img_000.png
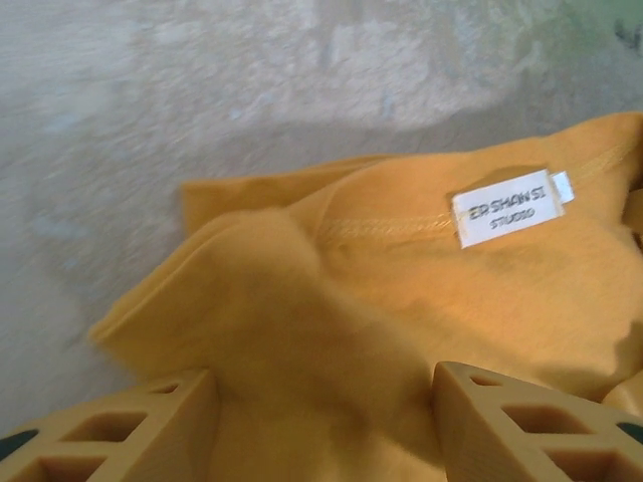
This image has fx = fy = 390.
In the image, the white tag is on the right.
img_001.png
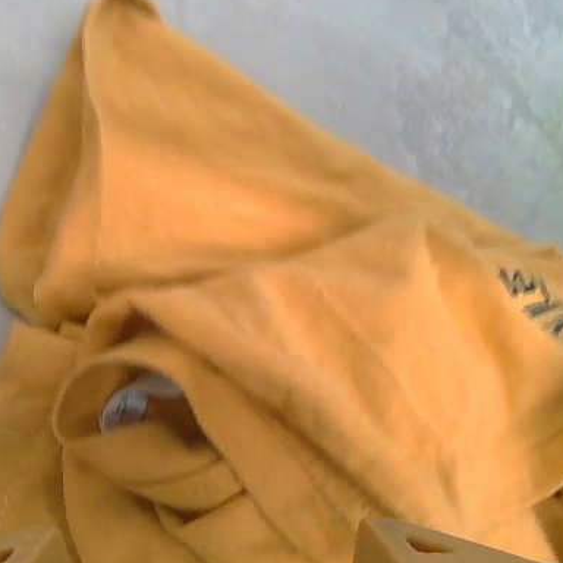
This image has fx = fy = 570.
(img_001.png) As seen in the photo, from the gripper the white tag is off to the left.
